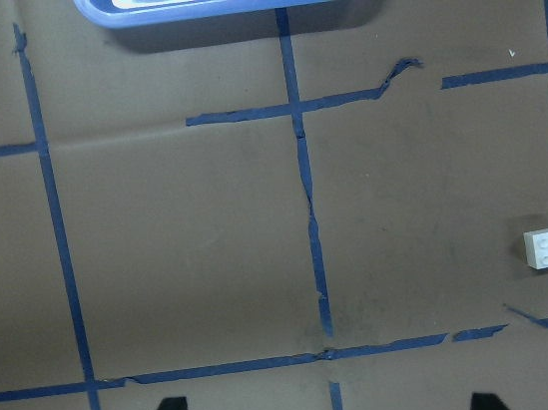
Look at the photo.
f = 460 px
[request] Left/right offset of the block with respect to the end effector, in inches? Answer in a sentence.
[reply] Relative to the jaws, the side-to-side position of the block is 8.4in to the right.
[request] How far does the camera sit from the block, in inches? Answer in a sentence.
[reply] The z-distance from the camera to the block is 16.3in.
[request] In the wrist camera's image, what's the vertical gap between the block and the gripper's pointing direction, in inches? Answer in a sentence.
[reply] In the gripper's frame, the block sits relative to its pointing line, up or down, at 1.0in up.
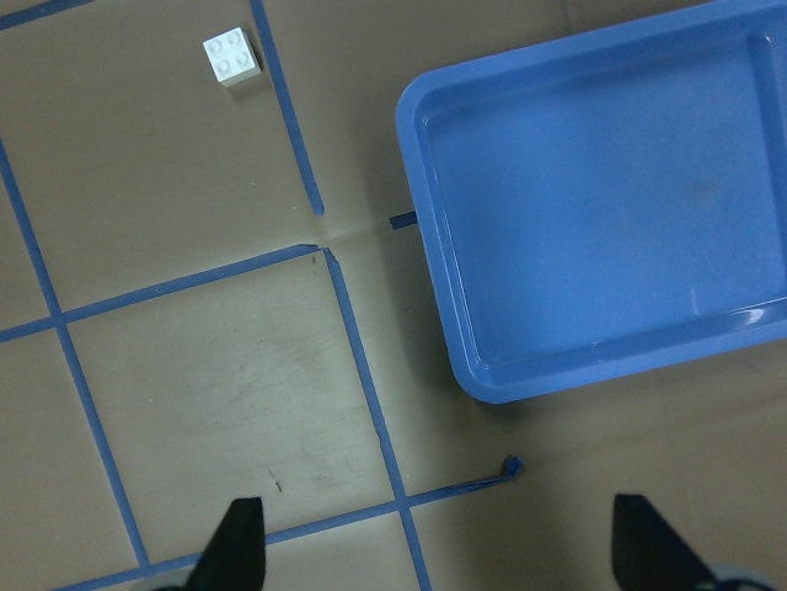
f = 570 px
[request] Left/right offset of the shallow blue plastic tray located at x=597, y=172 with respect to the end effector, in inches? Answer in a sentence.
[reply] Relative to the jaws, the side-to-side position of the shallow blue plastic tray is 5.9in to the right.
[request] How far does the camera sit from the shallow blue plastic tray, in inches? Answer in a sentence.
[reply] The z-distance from the camera to the shallow blue plastic tray is 18.5in.
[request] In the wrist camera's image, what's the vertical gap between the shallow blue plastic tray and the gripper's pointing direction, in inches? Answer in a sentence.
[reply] In the gripper's frame, the shallow blue plastic tray sits relative to its pointing line, up or down, at 4.9in up.
